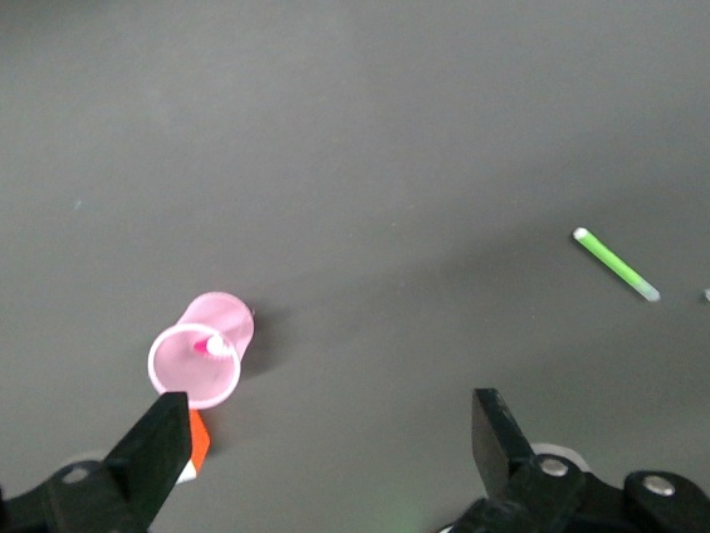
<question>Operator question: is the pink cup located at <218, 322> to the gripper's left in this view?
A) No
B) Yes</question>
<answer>B</answer>
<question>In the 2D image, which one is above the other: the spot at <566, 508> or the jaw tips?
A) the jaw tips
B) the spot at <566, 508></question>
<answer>A</answer>
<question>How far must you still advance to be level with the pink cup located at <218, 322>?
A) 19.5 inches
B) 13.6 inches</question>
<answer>B</answer>
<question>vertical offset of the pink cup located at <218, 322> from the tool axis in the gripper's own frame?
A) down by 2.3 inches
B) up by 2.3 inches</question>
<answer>A</answer>
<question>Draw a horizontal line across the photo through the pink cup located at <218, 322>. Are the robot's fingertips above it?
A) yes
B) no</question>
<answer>B</answer>
